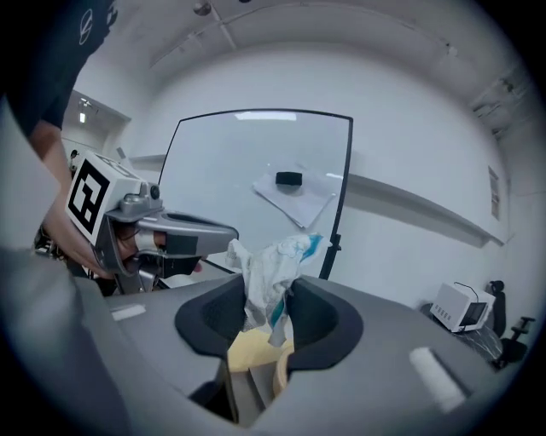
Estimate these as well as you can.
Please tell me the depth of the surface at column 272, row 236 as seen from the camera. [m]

Approximately 0.568 m

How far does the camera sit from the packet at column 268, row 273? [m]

Approximately 0.093 m

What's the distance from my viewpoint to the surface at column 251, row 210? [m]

Approximately 0.595 m

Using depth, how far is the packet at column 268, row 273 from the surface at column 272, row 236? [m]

Approximately 0.477 m

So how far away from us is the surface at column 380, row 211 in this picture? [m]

Approximately 0.735 m

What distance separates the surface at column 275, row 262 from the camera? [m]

Approximately 0.097 m

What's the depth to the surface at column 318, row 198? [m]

Approximately 0.528 m

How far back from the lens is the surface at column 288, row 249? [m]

Approximately 0.104 m

